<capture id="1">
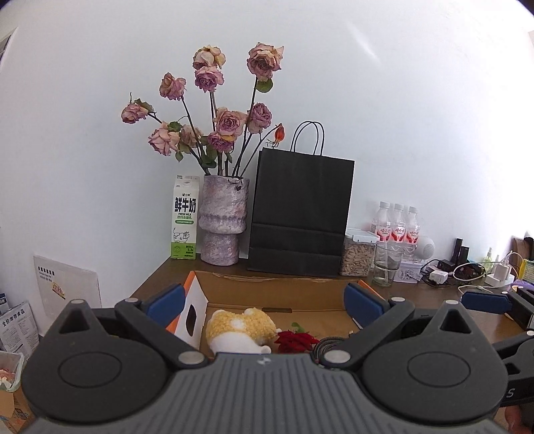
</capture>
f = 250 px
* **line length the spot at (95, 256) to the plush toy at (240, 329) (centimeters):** 76
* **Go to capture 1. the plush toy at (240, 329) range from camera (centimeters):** 30
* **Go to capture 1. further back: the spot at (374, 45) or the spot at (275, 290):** spot at (374, 45)
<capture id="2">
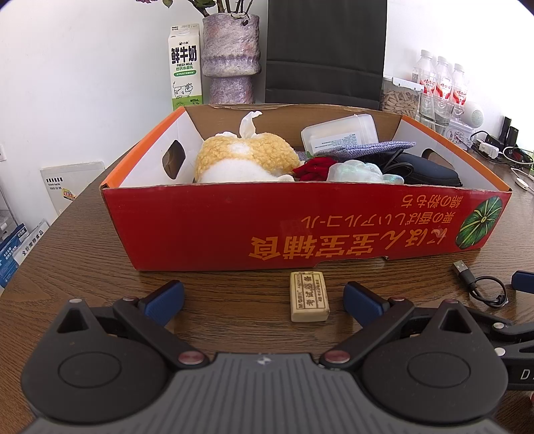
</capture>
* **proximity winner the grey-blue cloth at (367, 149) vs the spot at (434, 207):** spot at (434, 207)
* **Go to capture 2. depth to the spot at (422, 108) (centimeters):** 44
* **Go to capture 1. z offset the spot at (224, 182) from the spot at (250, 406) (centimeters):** 57
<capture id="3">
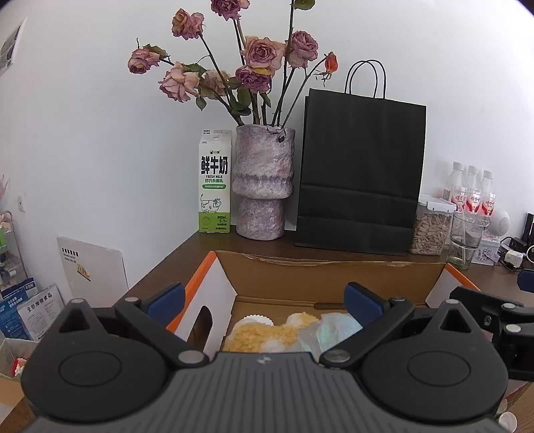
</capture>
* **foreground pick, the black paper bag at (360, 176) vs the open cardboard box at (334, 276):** open cardboard box
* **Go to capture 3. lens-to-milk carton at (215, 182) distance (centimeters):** 53
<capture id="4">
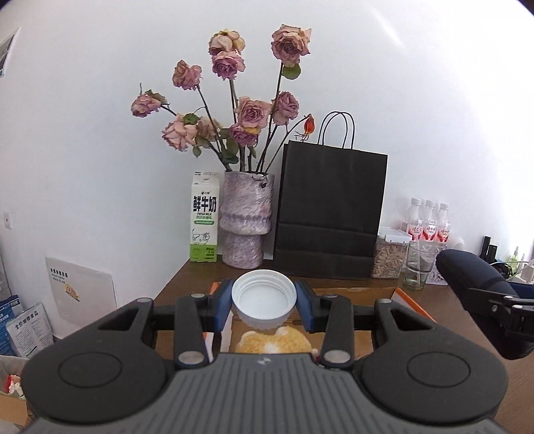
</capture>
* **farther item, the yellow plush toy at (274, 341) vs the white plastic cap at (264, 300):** yellow plush toy
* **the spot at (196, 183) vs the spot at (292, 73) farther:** spot at (196, 183)
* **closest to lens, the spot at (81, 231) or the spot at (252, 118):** spot at (252, 118)
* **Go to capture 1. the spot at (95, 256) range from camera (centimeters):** 77
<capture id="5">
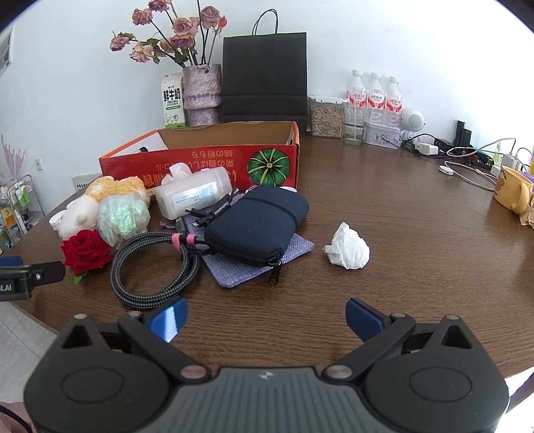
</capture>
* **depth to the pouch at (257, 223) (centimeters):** 22
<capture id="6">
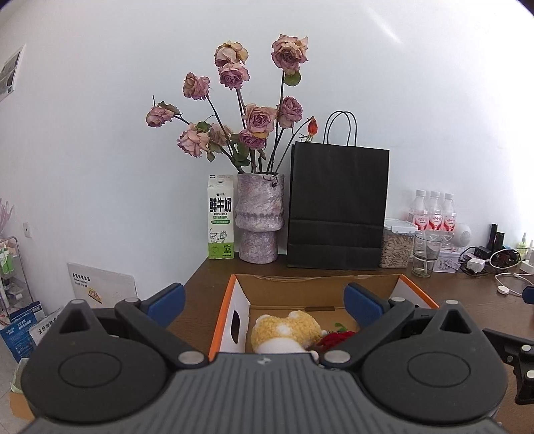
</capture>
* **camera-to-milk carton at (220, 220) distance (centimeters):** 67
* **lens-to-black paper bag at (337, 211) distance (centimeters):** 62
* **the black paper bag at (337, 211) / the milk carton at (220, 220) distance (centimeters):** 31
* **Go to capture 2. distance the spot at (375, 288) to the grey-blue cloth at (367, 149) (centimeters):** 11
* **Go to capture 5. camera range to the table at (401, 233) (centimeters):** 27
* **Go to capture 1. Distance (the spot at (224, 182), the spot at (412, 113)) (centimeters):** 68
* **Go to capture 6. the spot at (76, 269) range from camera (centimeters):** 89
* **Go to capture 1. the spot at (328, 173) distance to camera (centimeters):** 63
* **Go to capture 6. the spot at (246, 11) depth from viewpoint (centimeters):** 60
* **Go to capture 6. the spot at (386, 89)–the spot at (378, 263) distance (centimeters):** 53
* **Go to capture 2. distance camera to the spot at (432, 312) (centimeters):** 8
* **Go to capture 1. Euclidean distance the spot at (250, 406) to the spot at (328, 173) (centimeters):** 64
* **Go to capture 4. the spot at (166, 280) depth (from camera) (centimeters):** 77
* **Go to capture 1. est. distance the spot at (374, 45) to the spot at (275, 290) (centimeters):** 86
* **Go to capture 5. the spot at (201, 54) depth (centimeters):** 59
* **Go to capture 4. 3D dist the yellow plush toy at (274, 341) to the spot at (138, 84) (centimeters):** 80
